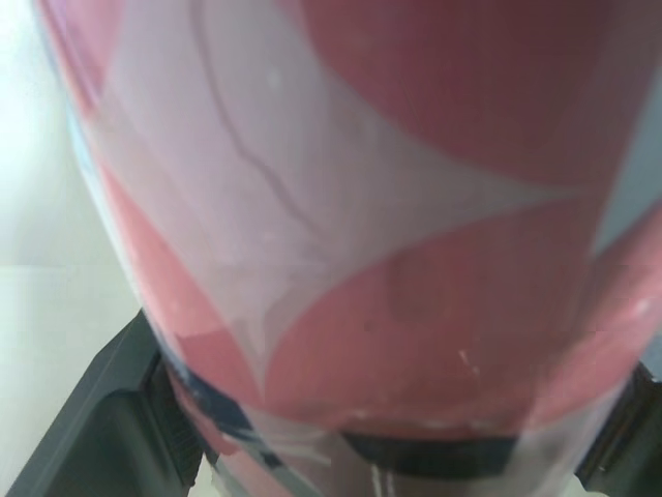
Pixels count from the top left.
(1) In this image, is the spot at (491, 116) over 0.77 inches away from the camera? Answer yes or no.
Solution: yes
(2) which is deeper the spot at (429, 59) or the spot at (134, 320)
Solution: the spot at (134, 320)
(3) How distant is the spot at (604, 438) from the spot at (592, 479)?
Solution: 0.3 inches
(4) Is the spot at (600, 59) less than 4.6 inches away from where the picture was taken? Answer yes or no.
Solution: yes
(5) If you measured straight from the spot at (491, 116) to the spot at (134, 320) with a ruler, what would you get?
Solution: 2.4 inches
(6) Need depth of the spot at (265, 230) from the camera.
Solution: 1.8 inches
